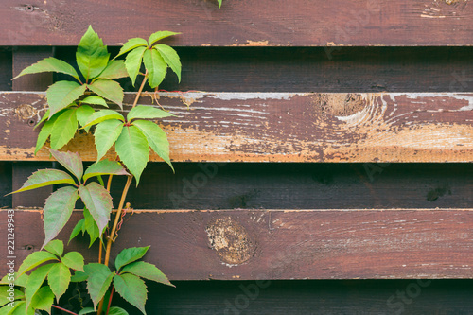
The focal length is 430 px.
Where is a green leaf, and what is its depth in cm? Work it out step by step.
Location: (49, 67)
Endpoints: (12, 78), (73, 67)
Apparent span = √((73 − 12)² + (78 − 67)²) = 62 px
True span ≈ 8.3 cm
Distance from the camera = focal length × true span / apparent span = 430 × 8.3 / 62 = 57.6 cm
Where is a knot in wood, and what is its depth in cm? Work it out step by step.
Location: (230, 240)
Endpoints: (212, 222), (248, 259)
Apparent span = √((248 − 212)² + (259 − 222)²) = 52 px
True span ≈ 7.2 cm
Distance from the camera = focal length × true span / apparent span = 430 × 7.2 / 52 = 59.5 cm
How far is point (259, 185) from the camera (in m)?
0.650
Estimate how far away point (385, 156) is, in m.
0.607
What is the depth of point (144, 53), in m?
0.581
